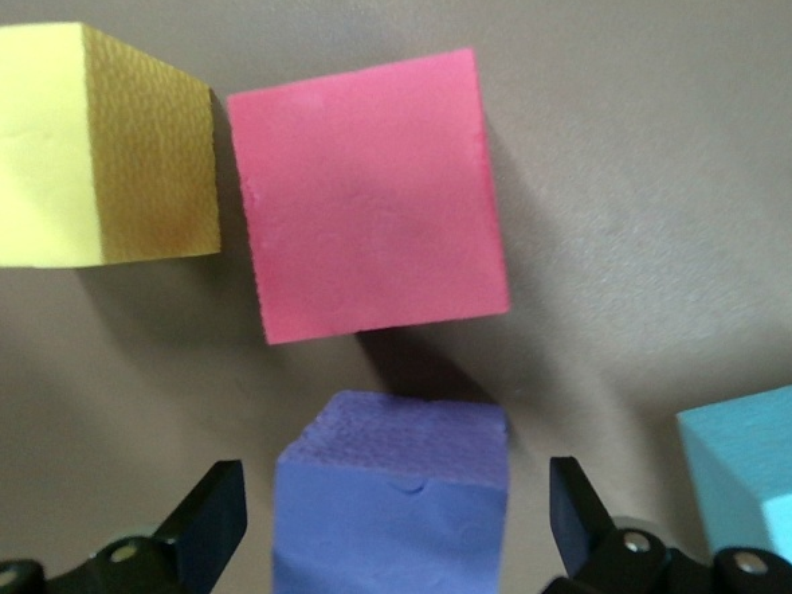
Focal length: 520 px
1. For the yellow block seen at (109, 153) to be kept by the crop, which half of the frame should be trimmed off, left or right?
right
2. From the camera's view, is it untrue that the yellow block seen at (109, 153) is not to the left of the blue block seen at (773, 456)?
yes
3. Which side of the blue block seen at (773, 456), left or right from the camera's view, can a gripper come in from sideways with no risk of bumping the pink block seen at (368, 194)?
right
